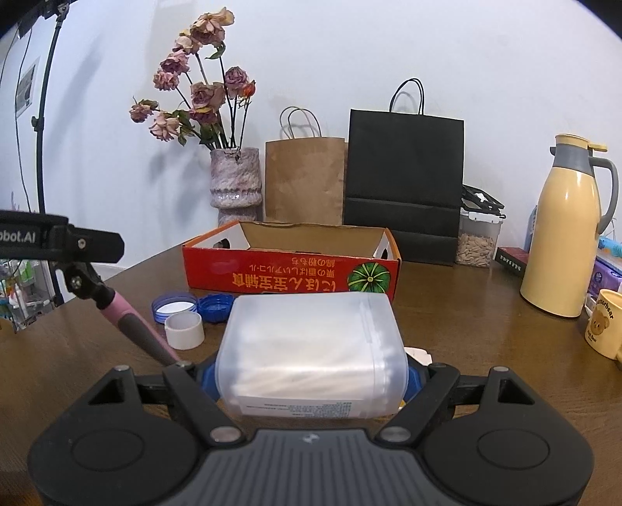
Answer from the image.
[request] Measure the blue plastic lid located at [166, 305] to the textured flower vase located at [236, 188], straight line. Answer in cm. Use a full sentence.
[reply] The Euclidean distance from the blue plastic lid located at [166, 305] to the textured flower vase located at [236, 188] measures 36.0 cm.
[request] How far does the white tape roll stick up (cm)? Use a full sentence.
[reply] The white tape roll stands 2.6 cm high.
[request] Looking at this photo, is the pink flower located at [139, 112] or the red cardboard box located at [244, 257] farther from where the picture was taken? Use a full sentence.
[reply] Between the pink flower located at [139, 112] and the red cardboard box located at [244, 257], the object deeper in the scene is the pink flower.
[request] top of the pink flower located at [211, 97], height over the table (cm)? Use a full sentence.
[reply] The top of the pink flower located at [211, 97] is 37.6 cm above the table.
